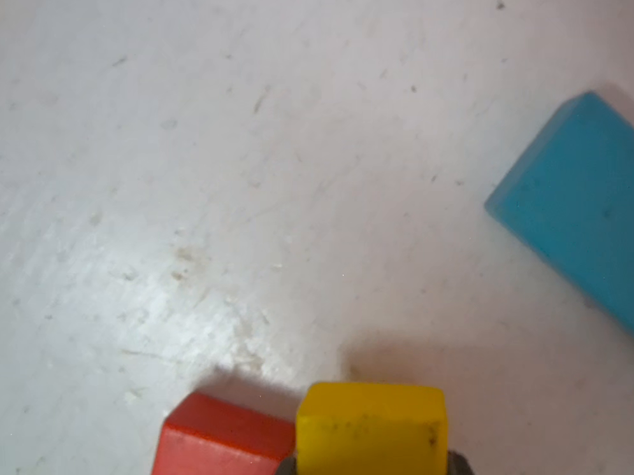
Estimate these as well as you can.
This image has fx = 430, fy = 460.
In this picture, how far from the camera is the flat yellow rectangular block @ (369, 418)? 8.2 cm
what depth is the point at (280, 243) at 10.6 cm
How far off is the point at (411, 404) from whoever took this picture? 8.4 cm
Given the point at (570, 82) and the point at (3, 10), return the one farther from the camera. the point at (3, 10)
The point at (133, 106) is how far from the camera? 10.8 cm
How far would I have to move to get from the point at (3, 10) to the flat yellow rectangular block @ (369, 418) in a straight line? 11.8 cm
If you measured straight from the point at (280, 243) to the point at (462, 289) with a ruler, what would you get? 4.5 cm
How far off is the point at (98, 257) from whoever took this picture? 11.5 cm
